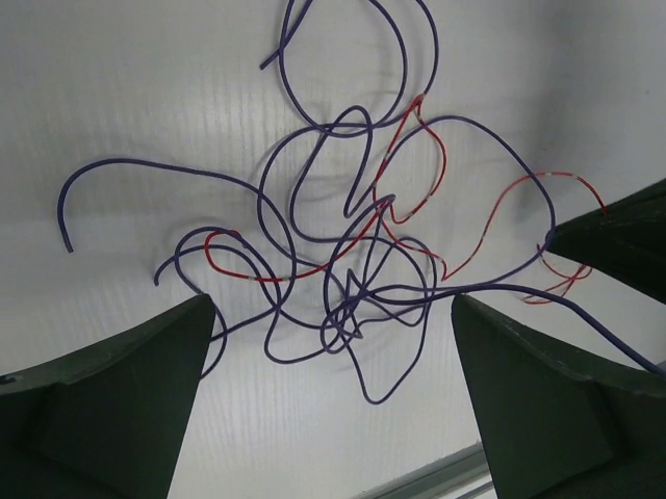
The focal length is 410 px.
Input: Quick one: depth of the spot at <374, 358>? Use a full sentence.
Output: From the lens, the spot at <374, 358> is about 24.4 cm away.
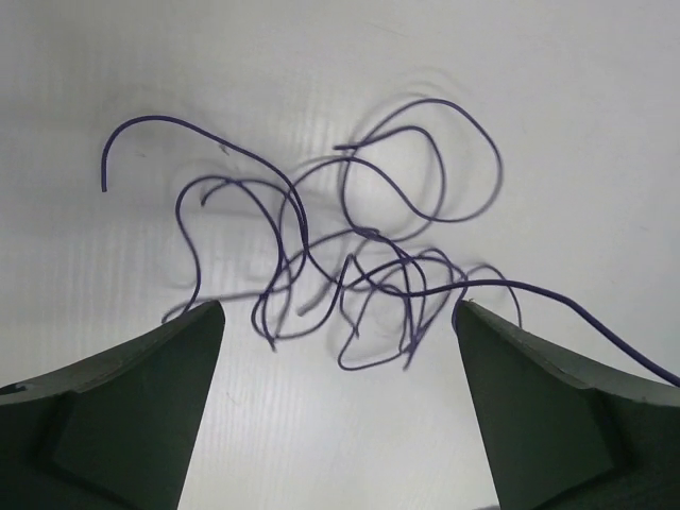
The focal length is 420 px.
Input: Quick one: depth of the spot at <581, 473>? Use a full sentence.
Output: From the lens, the spot at <581, 473> is about 7.2 cm away.
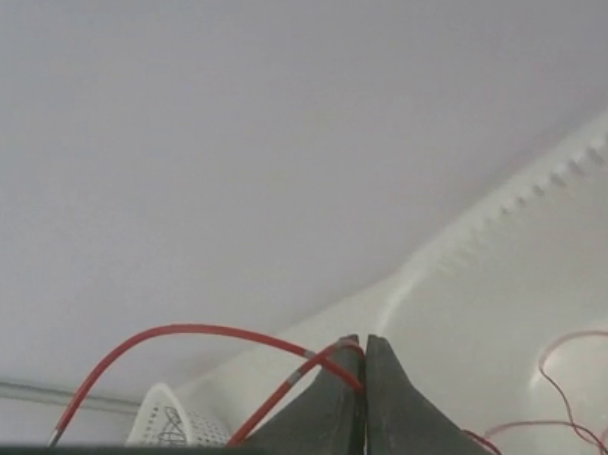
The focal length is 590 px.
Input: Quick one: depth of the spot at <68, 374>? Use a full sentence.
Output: From the lens, the spot at <68, 374> is about 97.9 cm away.
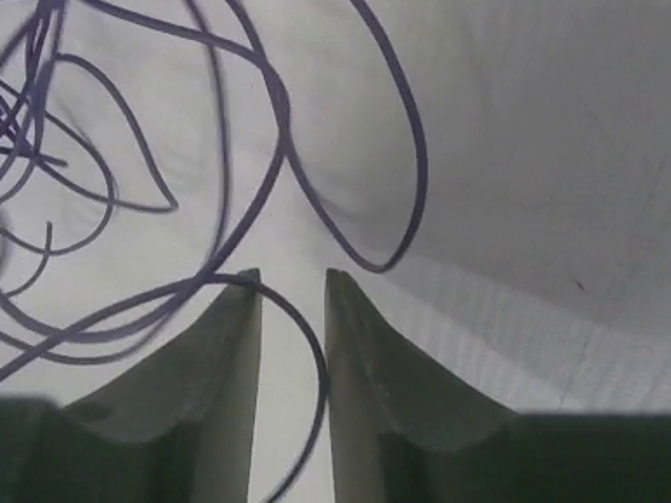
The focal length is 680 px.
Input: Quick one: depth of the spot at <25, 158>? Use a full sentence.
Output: From the lens, the spot at <25, 158> is about 24.2 cm away.
